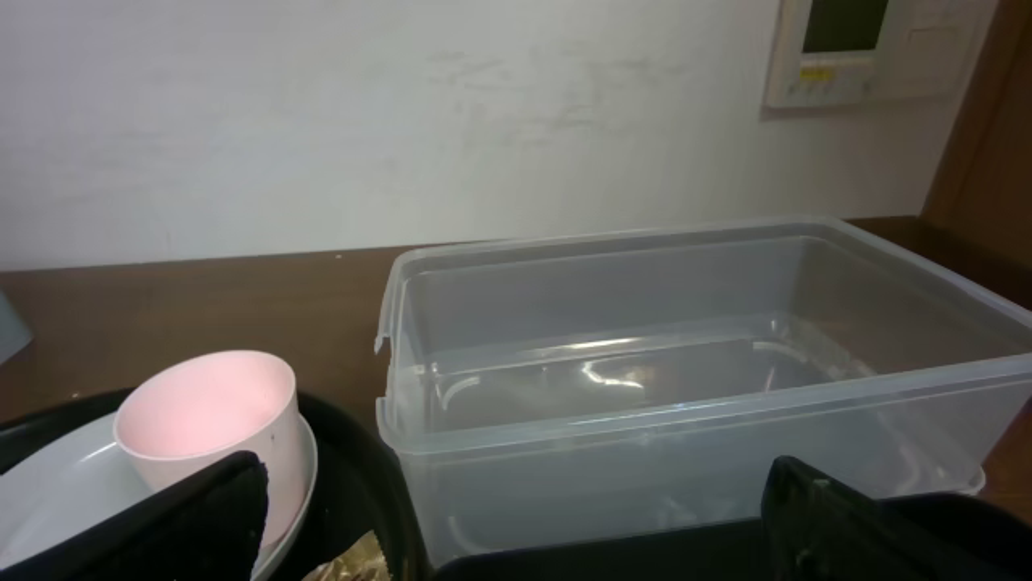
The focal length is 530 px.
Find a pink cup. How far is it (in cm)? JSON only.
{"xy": [213, 409], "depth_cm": 27.3}
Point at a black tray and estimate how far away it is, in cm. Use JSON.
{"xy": [360, 505], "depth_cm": 29.3}
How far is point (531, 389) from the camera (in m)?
0.381
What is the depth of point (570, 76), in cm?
55.7
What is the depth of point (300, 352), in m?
0.439
